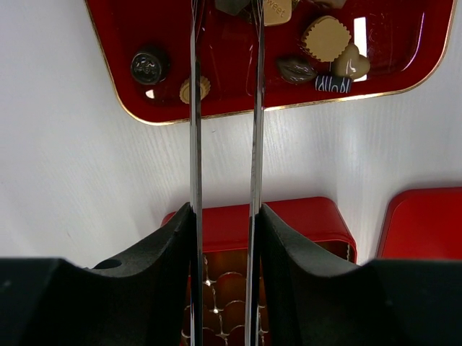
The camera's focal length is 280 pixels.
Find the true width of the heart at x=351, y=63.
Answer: about 23 mm
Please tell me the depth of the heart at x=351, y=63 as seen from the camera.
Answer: about 205 mm
